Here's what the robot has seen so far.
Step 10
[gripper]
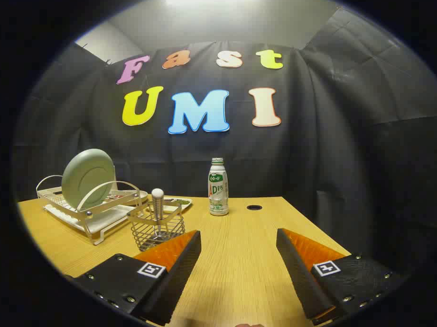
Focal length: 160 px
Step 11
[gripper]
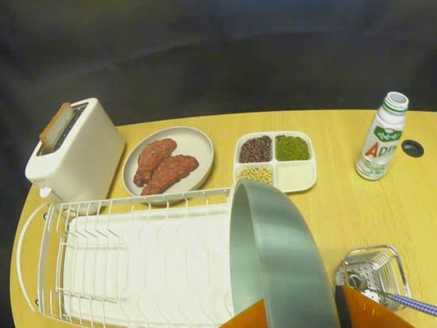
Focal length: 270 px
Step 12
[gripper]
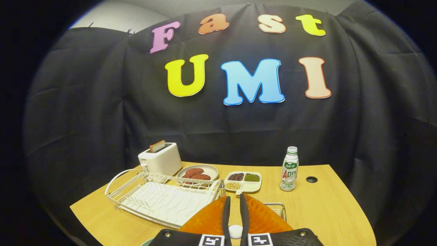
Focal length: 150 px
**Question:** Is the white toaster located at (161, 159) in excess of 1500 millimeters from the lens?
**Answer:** no

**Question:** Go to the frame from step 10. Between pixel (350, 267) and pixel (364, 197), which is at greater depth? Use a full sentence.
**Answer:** Between pixel (350, 267) and pixel (364, 197), the greater distance from the camera belongs to pixel (364, 197).

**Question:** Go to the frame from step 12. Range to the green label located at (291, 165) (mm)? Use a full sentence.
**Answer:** Seen from the camera, the green label located at (291, 165) lies at a depth of 437 millimeters.

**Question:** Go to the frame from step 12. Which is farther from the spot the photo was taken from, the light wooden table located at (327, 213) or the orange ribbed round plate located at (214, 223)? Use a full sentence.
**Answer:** Measured from the camera, the farther of the light wooden table located at (327, 213) and the orange ribbed round plate located at (214, 223) is the light wooden table.

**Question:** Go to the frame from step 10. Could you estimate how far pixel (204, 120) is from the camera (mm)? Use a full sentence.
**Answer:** From the lens, pixel (204, 120) is about 831 millimeters away.

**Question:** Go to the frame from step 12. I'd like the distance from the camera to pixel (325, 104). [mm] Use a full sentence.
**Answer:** Along the camera's viewing axis, pixel (325, 104) is 667 millimeters out.

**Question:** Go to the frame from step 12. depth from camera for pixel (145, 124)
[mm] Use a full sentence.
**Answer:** Looking through the camera, pixel (145, 124) is about 991 millimeters away.

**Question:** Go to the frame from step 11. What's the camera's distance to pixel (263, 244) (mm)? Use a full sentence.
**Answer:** The camera depth at pixel (263, 244) is 95 millimeters.

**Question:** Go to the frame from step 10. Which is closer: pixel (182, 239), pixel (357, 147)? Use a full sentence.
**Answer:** Depth-wise, of pixel (182, 239) and pixel (357, 147), the nearer is pixel (182, 239).

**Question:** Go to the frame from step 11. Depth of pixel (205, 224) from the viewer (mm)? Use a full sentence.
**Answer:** From where the picture was taken, pixel (205, 224) is about 441 millimeters away.

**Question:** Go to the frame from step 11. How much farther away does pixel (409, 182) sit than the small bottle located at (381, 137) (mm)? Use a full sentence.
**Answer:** Subtracting the depth of the small bottle located at (381, 137) from that of pixel (409, 182) gives 67 millimeters.

